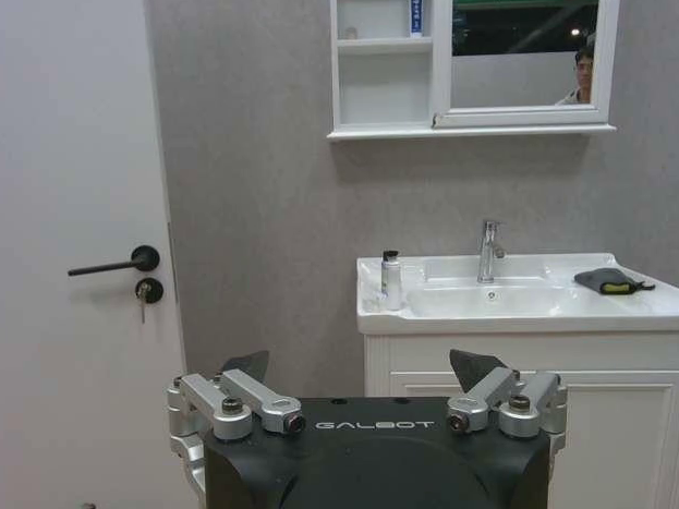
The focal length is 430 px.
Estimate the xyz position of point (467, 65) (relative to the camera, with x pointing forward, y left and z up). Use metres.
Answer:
(1.175, -0.348, 0.515)

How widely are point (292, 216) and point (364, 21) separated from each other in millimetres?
587

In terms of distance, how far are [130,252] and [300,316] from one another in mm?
636

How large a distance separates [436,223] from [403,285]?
0.722 feet

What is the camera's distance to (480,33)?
115.4 centimetres

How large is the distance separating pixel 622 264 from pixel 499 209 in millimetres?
424

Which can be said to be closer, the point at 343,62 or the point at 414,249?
the point at 343,62

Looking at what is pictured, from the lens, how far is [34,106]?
2.628 ft

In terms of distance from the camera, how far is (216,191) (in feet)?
4.314

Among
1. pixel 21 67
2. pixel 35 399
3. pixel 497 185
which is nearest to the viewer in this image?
pixel 21 67

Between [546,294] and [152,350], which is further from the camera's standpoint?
[546,294]

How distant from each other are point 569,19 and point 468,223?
0.600m

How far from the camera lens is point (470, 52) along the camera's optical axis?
1.167 meters

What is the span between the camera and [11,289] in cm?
86.1

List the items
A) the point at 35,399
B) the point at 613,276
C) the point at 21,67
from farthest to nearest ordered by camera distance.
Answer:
the point at 613,276 > the point at 35,399 > the point at 21,67

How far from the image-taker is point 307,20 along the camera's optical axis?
1.214m

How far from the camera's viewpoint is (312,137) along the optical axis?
1.279 metres

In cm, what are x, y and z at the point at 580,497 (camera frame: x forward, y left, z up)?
(100.8, -57.5, -58.1)

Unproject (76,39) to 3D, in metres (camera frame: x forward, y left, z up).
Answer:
(0.784, 0.481, 0.393)

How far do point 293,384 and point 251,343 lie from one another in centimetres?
19.8

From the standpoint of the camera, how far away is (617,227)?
1296 millimetres

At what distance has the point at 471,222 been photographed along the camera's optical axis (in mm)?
1313

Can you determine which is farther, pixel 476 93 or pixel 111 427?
pixel 476 93
